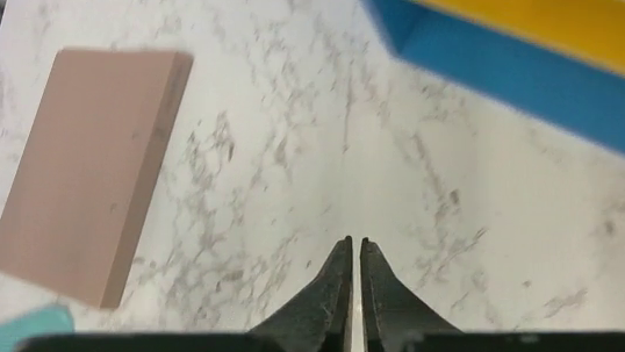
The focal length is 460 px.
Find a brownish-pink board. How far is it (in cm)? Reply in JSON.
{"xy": [93, 171], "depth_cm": 54.5}
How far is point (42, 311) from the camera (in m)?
0.54
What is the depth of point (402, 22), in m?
0.43
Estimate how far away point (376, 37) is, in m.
0.47
